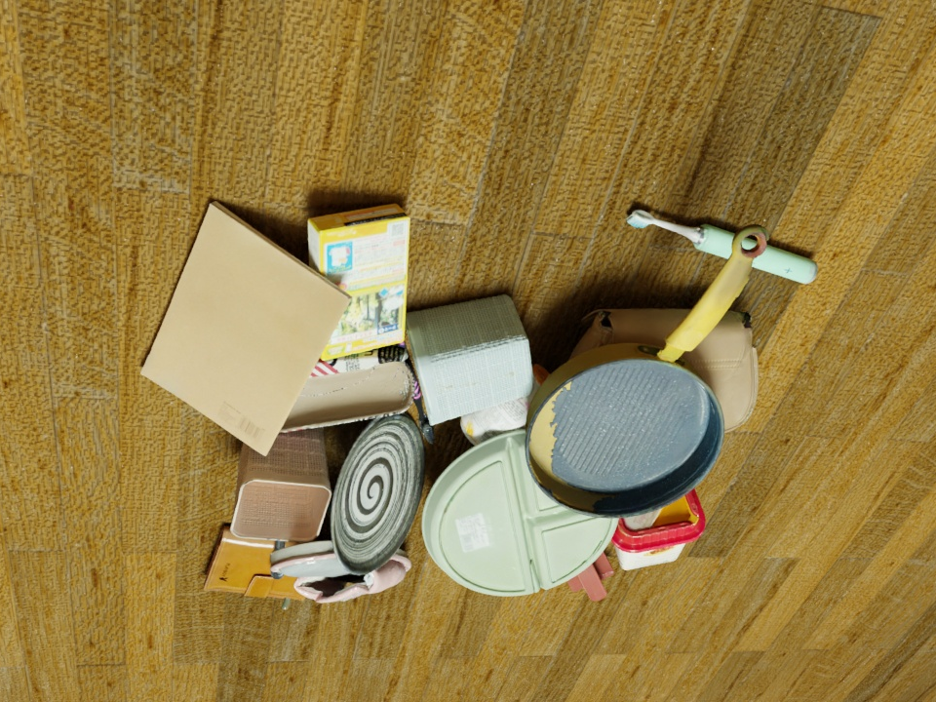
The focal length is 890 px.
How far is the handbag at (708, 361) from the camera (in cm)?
94.3
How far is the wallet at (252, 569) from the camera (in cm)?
110.7
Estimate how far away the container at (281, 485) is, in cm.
93.9
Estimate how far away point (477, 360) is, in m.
0.847
